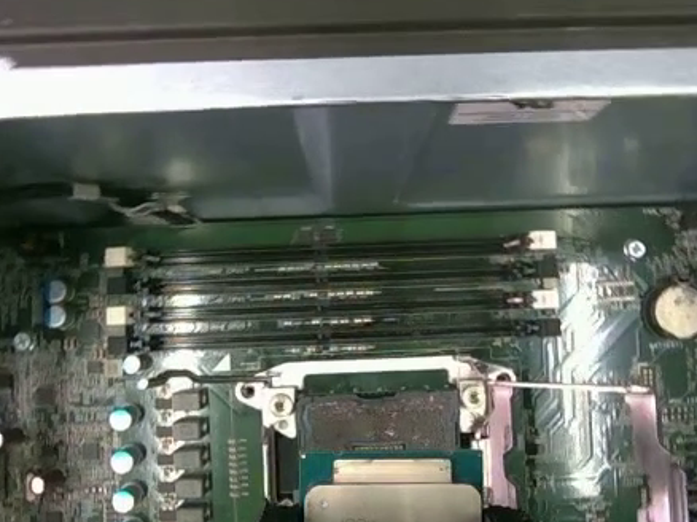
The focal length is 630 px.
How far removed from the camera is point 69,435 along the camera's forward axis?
9.03 inches

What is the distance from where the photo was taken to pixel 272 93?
0.088 m

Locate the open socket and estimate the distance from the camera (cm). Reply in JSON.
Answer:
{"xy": [381, 416], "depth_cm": 22.7}

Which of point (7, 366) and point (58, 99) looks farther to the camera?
point (7, 366)

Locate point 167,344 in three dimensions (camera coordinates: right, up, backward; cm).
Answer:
(-6.6, -3.1, -23.0)

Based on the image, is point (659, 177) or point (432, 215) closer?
point (659, 177)

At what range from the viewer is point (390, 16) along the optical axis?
0.286ft

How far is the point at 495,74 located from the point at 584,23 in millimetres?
14

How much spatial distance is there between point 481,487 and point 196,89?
4.55 inches

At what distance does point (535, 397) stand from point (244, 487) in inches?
4.43

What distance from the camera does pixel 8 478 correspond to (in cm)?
22.7

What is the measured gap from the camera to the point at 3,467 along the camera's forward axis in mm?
225

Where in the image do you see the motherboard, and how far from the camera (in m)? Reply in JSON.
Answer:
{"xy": [21, 379], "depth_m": 0.231}

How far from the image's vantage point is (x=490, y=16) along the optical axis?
8.7cm

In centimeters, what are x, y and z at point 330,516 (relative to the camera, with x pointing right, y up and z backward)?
(-0.4, -6.1, -14.8)

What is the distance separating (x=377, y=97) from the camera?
0.088m

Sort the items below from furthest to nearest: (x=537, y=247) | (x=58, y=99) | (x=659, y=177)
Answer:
(x=537, y=247)
(x=659, y=177)
(x=58, y=99)

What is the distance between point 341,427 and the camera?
22.7 centimetres

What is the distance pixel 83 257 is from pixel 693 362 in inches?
9.12
